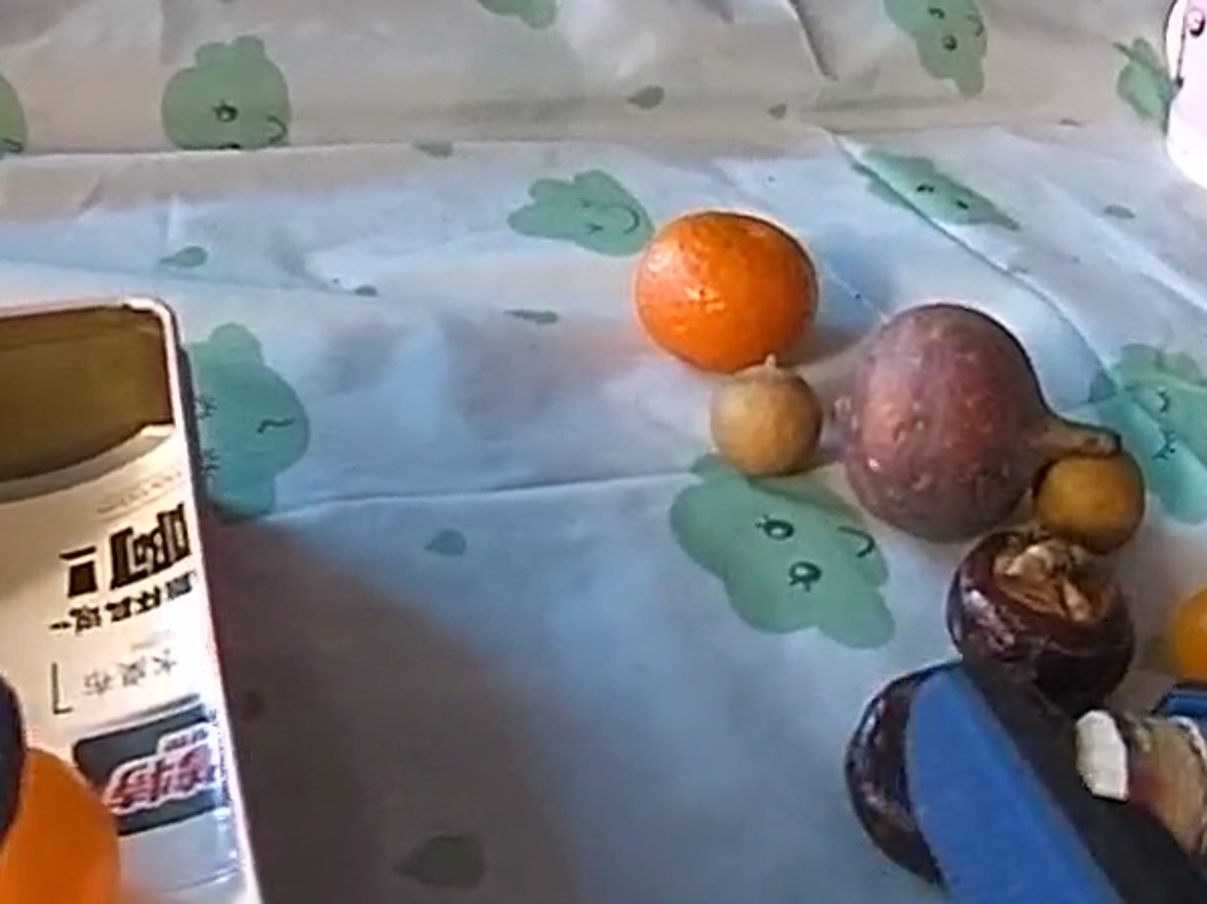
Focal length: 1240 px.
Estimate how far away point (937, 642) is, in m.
0.223
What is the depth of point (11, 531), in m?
0.243
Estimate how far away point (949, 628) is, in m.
0.219
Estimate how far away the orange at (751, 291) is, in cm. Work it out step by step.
True span ≈ 4.5 cm
Opposite edges: (634, 291), (816, 291)
Apparent span = 816 - 634 = 182 px
Depth = focal length * true span / apparent span = 1240 * 4.5 / 182 = 30.7 cm
